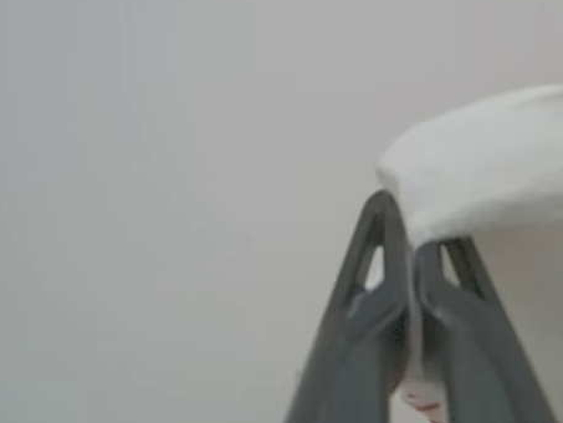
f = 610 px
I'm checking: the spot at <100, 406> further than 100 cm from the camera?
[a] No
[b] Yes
[a] No
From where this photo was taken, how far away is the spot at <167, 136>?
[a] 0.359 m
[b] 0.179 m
[a] 0.359 m
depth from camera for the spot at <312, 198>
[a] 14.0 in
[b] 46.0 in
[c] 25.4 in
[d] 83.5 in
[a] 14.0 in
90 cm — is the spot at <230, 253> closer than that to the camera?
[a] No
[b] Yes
[b] Yes
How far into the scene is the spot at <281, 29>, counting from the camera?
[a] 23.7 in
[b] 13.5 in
[b] 13.5 in
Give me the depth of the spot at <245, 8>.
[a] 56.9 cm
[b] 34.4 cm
[b] 34.4 cm
